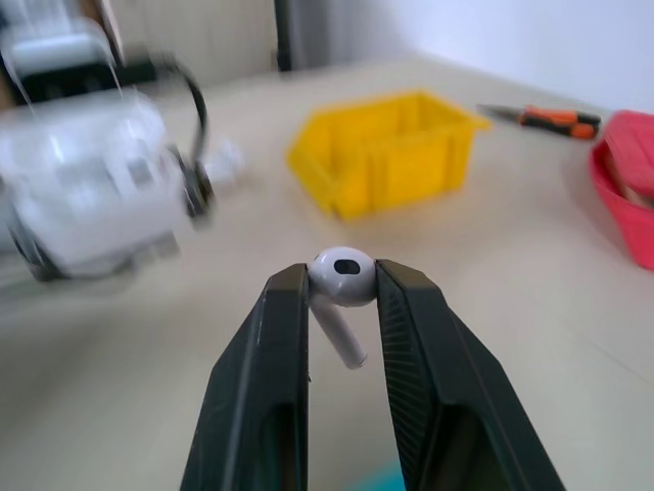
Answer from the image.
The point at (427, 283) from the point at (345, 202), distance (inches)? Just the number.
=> 13.0
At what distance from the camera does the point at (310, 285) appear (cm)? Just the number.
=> 9.8
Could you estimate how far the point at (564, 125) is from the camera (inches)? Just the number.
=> 21.3
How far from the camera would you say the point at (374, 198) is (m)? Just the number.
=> 0.414
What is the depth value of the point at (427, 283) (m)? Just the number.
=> 0.078
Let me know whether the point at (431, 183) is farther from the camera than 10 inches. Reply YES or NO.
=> YES
